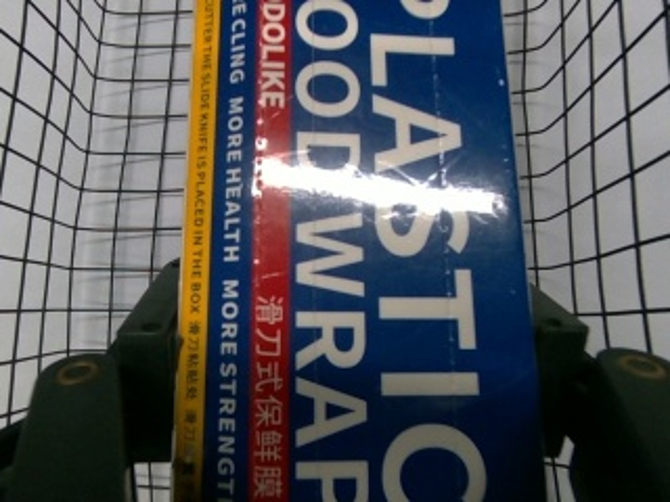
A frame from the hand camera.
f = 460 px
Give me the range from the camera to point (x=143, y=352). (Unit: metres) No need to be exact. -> 0.06m
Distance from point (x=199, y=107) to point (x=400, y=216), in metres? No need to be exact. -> 0.03m
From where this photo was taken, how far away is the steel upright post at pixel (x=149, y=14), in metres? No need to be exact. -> I don't see a steel upright post.
